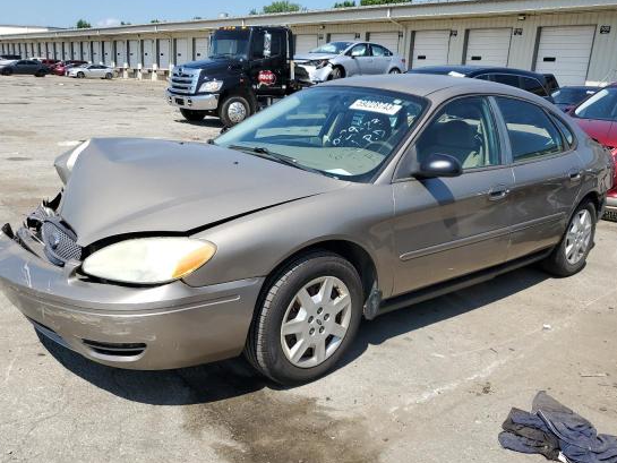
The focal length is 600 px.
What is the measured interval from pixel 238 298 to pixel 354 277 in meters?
0.75

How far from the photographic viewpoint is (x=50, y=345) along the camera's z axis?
3.53 m

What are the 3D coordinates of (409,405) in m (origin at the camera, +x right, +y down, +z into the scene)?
(0.53, 0.91, 3.13)

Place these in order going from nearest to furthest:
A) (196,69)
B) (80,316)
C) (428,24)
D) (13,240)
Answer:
(80,316), (13,240), (196,69), (428,24)

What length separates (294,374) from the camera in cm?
317

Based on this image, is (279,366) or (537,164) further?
(537,164)

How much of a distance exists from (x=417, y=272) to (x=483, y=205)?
711 mm

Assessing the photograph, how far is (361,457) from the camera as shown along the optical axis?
2.69 m

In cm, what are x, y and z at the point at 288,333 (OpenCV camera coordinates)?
(-10, 52, 308)

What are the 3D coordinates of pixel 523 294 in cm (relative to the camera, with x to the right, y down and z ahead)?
(173, 51, 479)

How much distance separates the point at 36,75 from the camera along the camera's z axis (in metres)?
47.1

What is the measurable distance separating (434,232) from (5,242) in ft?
8.08

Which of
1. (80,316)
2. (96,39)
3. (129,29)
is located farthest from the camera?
(96,39)

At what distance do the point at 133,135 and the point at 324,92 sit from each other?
9140 mm

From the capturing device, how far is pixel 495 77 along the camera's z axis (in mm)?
12032

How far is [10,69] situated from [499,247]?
51128 mm

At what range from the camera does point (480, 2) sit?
24427mm

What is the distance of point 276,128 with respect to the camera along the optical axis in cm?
420

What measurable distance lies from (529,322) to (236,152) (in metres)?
2.39

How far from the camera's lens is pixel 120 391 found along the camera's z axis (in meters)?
3.13

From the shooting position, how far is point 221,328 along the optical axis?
2828 mm

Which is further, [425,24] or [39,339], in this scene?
[425,24]
